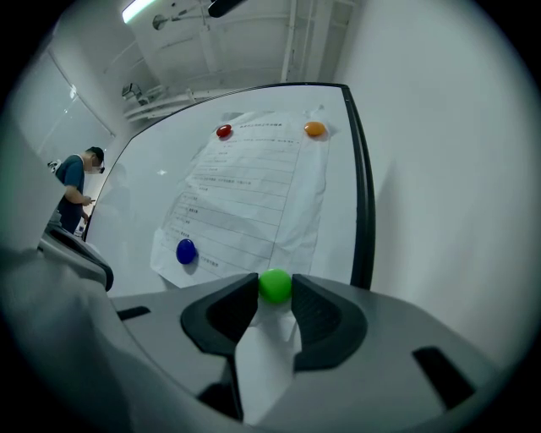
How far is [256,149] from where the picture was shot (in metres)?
0.167

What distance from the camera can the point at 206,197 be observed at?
15.5 centimetres

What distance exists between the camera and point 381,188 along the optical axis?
115mm

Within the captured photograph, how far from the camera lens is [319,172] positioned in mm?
135

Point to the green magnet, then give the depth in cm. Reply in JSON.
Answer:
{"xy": [275, 286], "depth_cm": 11.1}

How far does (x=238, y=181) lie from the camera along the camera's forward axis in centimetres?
15.3

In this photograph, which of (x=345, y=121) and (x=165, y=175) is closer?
(x=345, y=121)

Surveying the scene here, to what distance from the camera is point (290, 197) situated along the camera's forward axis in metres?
0.132

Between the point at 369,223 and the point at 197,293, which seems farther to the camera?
the point at 369,223

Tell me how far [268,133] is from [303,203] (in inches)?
5.05

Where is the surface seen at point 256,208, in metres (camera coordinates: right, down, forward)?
(-0.017, -0.006, 0.135)

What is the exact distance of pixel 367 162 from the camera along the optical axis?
0.419 feet

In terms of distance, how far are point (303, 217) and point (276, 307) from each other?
8.7 cm

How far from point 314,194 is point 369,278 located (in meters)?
0.096

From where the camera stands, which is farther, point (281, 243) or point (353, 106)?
point (353, 106)

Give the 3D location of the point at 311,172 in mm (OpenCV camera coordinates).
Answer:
(44, -47, 138)

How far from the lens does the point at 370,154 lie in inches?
5.16

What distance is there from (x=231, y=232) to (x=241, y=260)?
3.2 centimetres
